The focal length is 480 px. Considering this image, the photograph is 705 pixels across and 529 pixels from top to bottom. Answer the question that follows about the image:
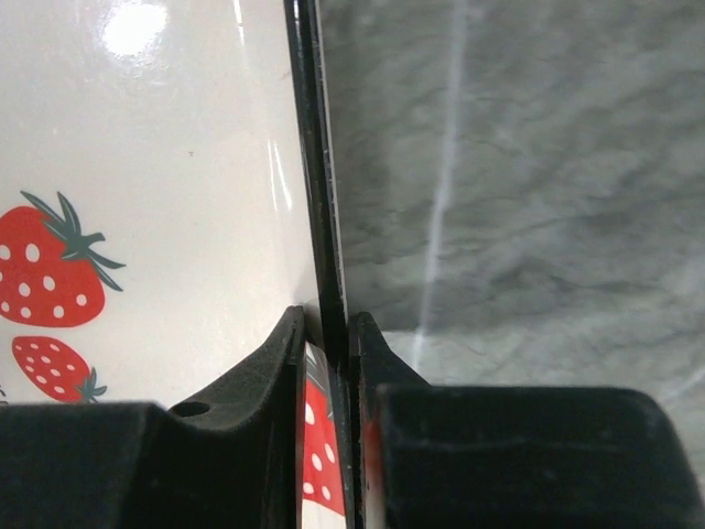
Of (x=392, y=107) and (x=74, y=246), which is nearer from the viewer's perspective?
(x=392, y=107)

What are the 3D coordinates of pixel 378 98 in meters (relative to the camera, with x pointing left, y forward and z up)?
(-0.007, 0.123, 0.043)

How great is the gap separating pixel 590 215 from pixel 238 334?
0.376ft

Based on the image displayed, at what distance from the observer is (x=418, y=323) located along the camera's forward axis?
0.148m

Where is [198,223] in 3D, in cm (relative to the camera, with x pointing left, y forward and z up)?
(4.9, 15.2, 1.3)

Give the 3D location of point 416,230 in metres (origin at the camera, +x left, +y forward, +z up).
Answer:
(-0.018, 0.136, 0.010)

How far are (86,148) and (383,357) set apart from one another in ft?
0.384

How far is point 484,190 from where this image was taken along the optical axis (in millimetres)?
127

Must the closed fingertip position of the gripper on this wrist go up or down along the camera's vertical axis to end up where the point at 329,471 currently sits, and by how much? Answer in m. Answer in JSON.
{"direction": "down", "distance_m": 0.055}

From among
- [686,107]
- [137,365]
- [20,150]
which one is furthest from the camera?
[137,365]

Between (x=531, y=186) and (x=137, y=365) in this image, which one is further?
(x=137, y=365)

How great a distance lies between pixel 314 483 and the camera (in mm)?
172

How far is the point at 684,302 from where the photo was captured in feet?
0.422

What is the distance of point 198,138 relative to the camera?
0.142 meters

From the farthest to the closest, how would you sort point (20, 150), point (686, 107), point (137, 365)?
point (137, 365)
point (20, 150)
point (686, 107)

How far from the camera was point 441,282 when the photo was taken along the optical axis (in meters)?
0.141

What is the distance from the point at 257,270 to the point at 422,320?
0.178 ft

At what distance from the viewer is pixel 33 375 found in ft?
0.630

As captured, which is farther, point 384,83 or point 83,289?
point 83,289

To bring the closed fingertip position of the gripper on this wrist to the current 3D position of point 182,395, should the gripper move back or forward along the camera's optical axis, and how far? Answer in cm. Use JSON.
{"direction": "forward", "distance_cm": 2.9}

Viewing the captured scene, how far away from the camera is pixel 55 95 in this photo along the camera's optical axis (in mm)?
145

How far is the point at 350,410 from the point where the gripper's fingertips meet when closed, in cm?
2.8

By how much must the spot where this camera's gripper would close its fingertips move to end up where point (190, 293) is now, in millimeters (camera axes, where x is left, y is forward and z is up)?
(50, 13, 8)

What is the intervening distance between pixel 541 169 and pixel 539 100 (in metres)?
0.017

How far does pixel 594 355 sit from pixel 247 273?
0.109 m

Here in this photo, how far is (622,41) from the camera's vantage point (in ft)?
0.350

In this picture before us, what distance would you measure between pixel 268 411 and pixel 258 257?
0.083 m
